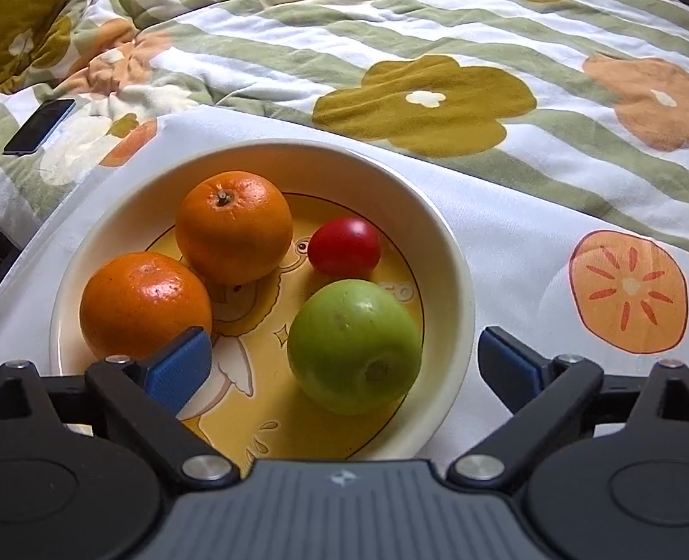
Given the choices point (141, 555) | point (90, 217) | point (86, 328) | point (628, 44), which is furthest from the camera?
point (628, 44)

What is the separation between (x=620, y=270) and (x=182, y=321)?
0.230 metres

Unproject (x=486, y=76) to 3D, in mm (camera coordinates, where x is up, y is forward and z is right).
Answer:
(289, 602, 207)

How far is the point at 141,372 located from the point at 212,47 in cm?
78.4

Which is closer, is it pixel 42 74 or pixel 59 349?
pixel 59 349

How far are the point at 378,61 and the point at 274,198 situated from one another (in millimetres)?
543

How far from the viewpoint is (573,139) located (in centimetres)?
52.6

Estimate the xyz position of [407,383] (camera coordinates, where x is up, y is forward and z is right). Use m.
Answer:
(-0.040, 0.175, 0.024)

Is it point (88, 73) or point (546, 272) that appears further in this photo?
point (88, 73)

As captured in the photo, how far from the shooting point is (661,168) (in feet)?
1.666

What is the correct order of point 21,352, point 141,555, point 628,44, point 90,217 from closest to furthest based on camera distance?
point 141,555 < point 21,352 < point 90,217 < point 628,44

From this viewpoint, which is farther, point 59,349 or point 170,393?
point 59,349

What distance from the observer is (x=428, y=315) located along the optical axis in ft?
0.699

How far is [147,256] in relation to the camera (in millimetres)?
192

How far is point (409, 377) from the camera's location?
17.4 cm

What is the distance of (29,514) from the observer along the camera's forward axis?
0.043m

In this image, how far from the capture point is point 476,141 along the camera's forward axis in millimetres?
520

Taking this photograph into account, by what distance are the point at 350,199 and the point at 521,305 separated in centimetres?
10.7

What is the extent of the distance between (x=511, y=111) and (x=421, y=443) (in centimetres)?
52.4

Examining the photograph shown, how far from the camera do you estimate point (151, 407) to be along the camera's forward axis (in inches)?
2.95

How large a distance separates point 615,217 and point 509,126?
0.572 feet

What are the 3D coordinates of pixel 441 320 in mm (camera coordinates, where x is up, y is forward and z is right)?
(-18, 201, 43)

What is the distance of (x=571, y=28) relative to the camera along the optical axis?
686mm
